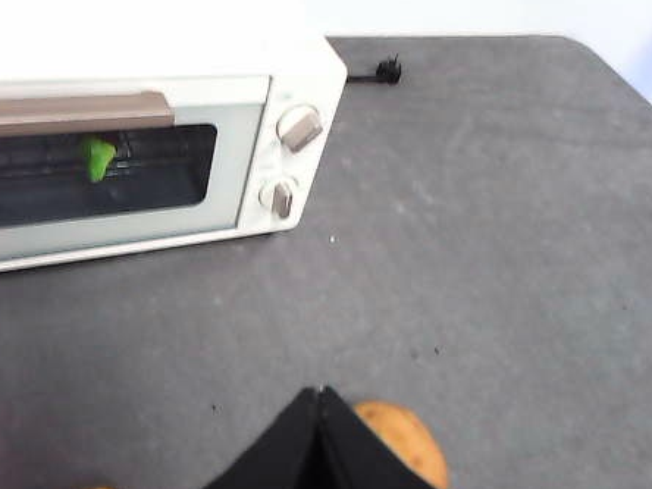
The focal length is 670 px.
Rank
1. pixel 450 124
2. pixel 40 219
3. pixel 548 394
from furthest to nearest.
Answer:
1. pixel 450 124
2. pixel 548 394
3. pixel 40 219

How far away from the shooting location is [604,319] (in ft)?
2.312

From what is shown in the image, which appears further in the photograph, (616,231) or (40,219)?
(616,231)

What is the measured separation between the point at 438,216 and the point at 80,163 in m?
0.394

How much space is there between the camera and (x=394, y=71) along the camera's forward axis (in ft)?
3.044

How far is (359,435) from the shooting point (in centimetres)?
10.6

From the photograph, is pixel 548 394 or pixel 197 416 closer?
pixel 197 416

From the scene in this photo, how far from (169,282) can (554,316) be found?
0.389 m

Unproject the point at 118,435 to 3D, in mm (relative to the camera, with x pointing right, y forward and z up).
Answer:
(-152, 481, -140)

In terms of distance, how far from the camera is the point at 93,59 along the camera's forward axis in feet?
1.412

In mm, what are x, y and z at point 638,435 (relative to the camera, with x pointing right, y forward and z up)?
(284, 607, -174)

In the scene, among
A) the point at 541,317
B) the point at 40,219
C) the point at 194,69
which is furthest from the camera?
the point at 541,317

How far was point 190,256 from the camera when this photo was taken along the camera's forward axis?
2.024 ft

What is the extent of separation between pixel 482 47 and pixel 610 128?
231 mm

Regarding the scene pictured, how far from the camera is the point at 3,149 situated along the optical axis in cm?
47.4

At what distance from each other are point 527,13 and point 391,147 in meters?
0.465

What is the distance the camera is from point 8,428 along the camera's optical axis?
464 millimetres

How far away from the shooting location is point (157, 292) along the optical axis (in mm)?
578

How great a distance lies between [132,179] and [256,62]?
143 millimetres

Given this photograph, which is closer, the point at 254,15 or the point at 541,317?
the point at 254,15

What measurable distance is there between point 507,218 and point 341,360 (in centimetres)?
31.1

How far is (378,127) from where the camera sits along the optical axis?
84.3cm

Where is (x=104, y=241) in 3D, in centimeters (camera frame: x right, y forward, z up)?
(-18.3, 55.0, 0.2)
